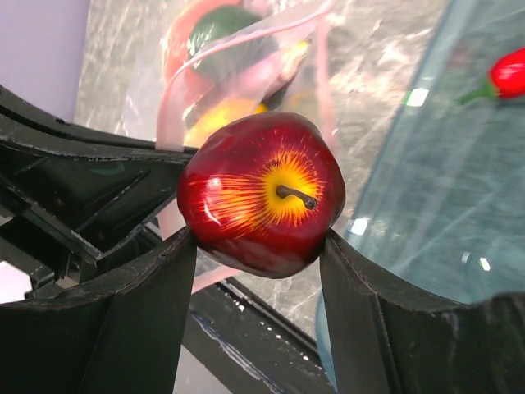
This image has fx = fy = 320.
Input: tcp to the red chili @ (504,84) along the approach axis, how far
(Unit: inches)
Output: 4.4
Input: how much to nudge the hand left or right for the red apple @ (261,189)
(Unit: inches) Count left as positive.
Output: -0.1
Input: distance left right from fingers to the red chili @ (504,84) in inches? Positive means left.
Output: -6.3
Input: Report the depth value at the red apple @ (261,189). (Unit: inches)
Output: 4.8
